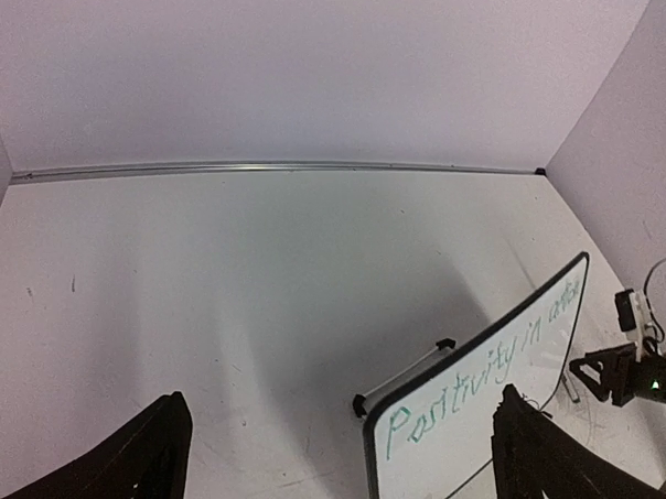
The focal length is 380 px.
Right now, the whiteboard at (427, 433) is 0.166 m from the gripper tips.
